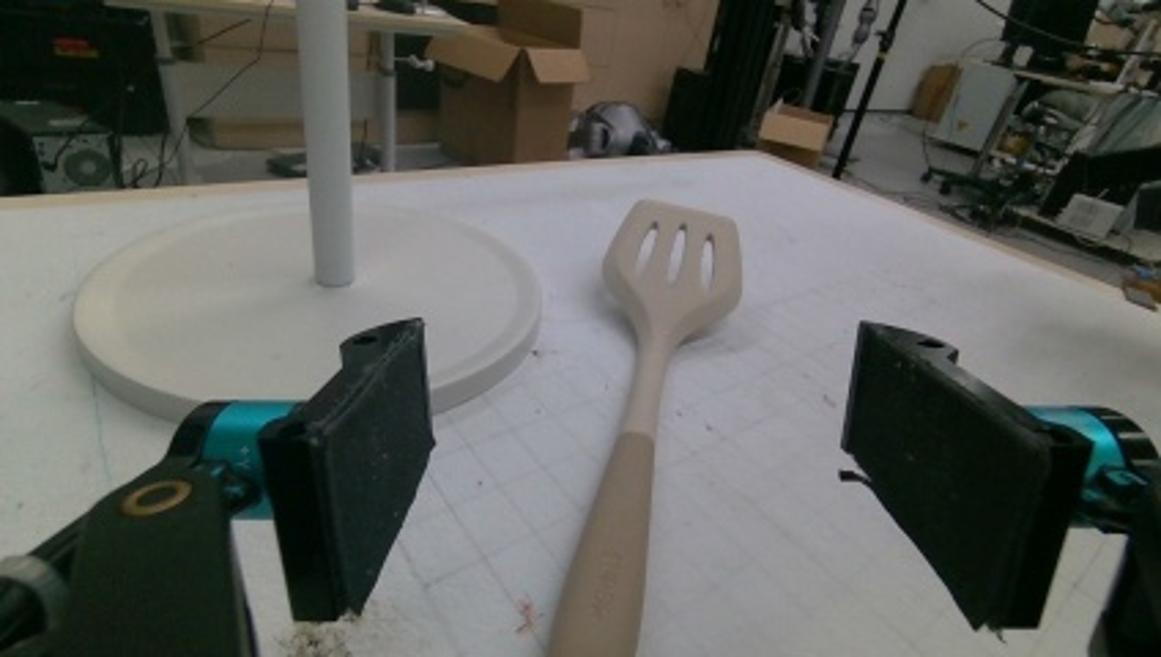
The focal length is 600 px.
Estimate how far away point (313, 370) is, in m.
0.241
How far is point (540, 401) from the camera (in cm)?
26.3
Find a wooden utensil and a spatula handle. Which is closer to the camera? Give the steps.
Wooden utensil: at (650, 272), depth ≈ 32.4 cm
Spatula handle: at (603, 598), depth ≈ 17.1 cm
Compare the depths: 17.1 < 32.4
Closer: spatula handle
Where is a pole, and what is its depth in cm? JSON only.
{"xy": [885, 45], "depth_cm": 153.6}
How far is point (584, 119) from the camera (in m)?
2.625
